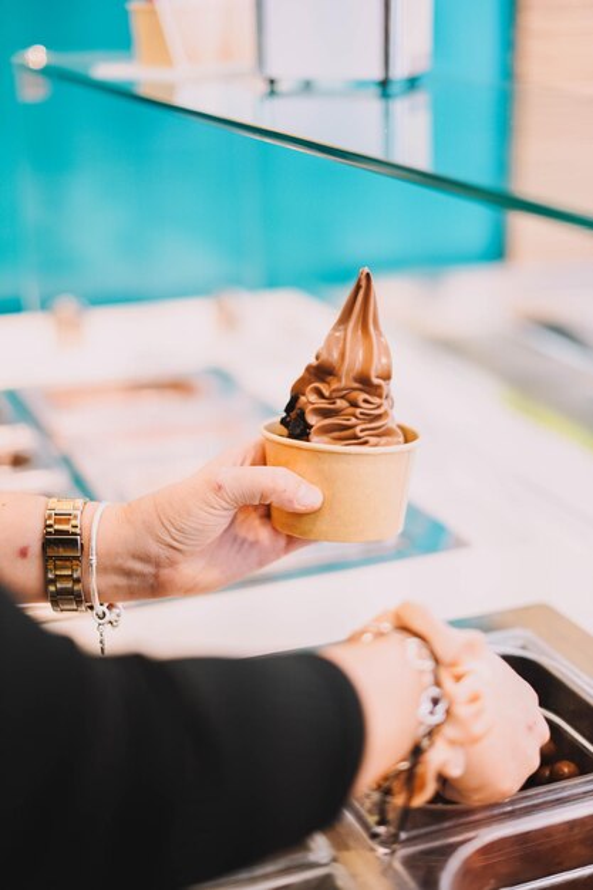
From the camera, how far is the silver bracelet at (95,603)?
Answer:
The depth is 1.07 meters.
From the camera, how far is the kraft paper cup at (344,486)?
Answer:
The depth is 0.98 meters.
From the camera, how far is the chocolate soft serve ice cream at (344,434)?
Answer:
The depth is 0.98 meters.
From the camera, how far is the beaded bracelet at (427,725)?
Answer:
The depth is 0.85 meters.
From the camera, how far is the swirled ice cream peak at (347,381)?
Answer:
The depth is 0.99 meters.
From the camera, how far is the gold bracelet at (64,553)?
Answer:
The depth is 1.05 meters.
